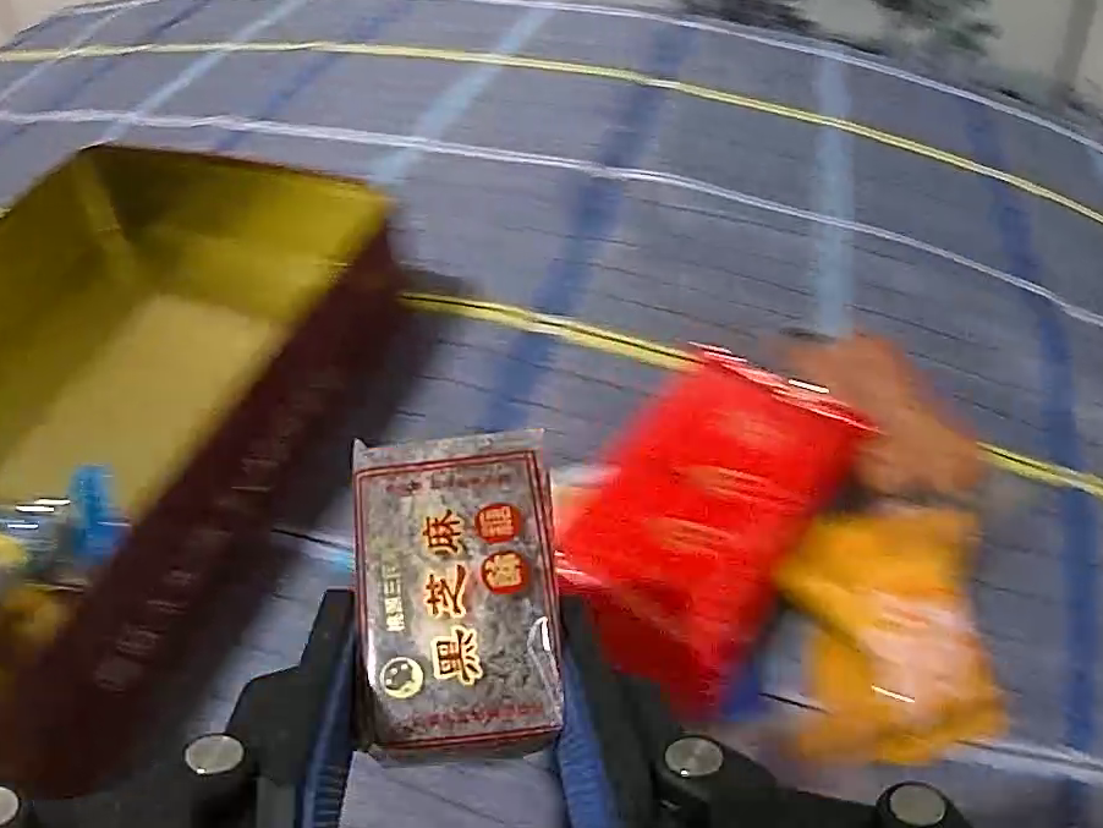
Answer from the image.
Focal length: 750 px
Query: Width of the grey speckled snack pack please. Report lengths in centimeters. Round it.
Result: Approx. 3 centimeters.
Query: Tell which is farther away: the grey speckled snack pack or the orange bag.
Result: The orange bag.
Query: Please tell me the depth of the red box as seen from the camera. Report lengths in centimeters. Round it.
Result: Approx. 18 centimeters.
Query: Estimate how far the orange bag near column 893, row 646 lies from the grey speckled snack pack near column 459, row 601 in the physical scene. Report lengths in centimeters. Round it.
Result: Approx. 12 centimeters.
